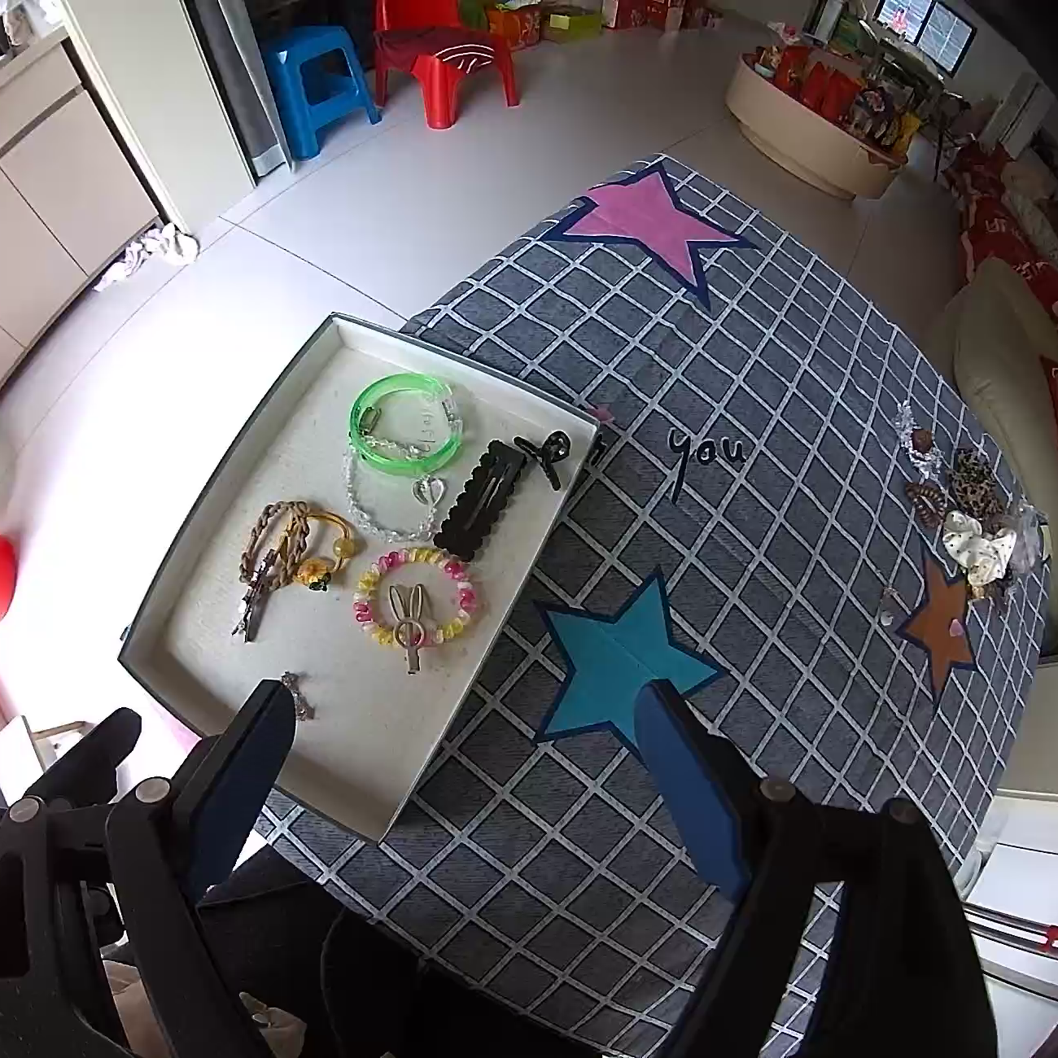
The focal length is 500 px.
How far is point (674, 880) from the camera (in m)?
0.26
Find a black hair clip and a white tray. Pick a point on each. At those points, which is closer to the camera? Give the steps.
Black hair clip: at (487, 490), depth ≈ 31.5 cm
White tray: at (356, 762), depth ≈ 28.3 cm
Comparison: 28.3 < 31.5
Closer: white tray
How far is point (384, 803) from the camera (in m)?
0.28
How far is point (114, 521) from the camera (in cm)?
92.6
